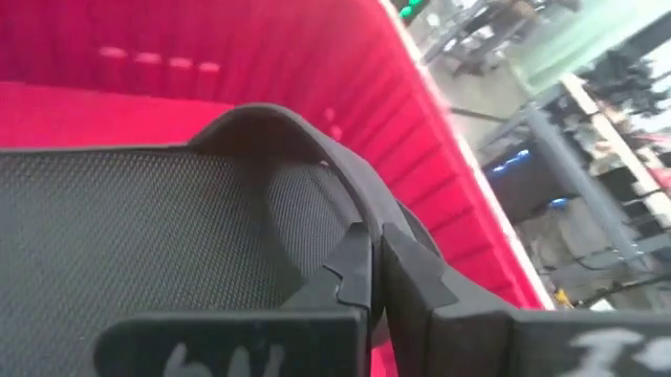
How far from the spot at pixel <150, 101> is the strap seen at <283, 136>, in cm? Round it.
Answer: I'd say 35 cm.
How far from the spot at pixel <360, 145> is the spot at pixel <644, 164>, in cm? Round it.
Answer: I'd say 275 cm.
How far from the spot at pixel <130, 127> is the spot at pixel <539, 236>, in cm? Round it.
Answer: I'd say 301 cm.
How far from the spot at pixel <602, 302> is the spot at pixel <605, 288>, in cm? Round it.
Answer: I'd say 17 cm.
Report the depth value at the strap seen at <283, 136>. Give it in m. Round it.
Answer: Estimated at 0.15 m.
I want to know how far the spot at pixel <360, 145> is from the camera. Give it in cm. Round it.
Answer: I'd say 43 cm.
